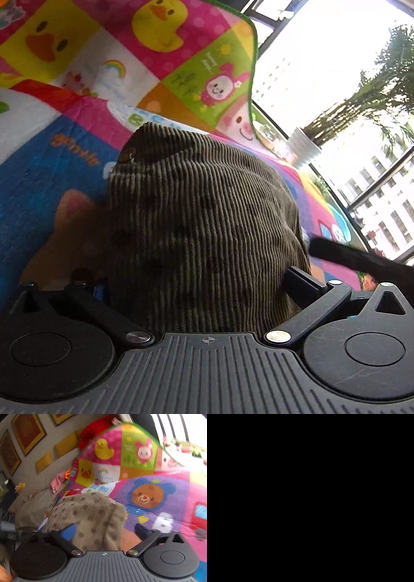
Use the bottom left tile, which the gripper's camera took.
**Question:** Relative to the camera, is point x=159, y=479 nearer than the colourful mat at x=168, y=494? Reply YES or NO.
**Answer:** NO

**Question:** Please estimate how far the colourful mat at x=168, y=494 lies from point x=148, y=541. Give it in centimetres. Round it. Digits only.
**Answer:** 17

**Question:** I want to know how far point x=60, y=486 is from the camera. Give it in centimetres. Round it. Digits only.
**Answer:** 88

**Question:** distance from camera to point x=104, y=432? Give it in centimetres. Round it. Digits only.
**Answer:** 41

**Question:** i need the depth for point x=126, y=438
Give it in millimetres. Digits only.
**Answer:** 389

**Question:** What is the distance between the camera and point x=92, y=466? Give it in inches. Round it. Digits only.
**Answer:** 23

